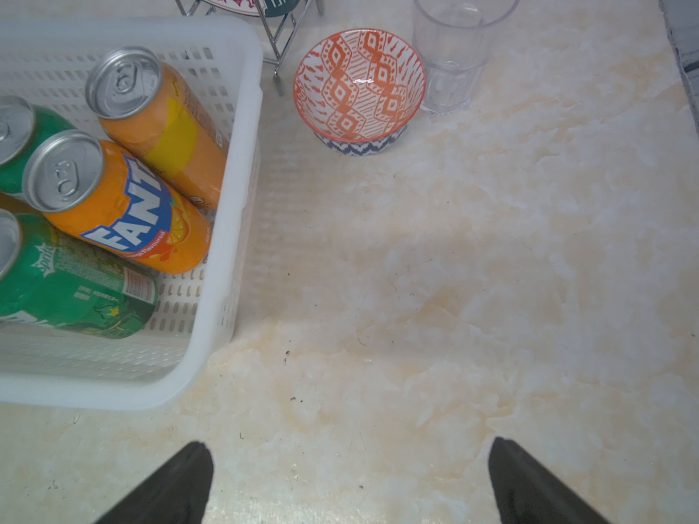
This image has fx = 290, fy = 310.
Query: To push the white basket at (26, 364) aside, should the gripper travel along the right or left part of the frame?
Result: left
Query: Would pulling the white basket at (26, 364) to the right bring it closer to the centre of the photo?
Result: yes
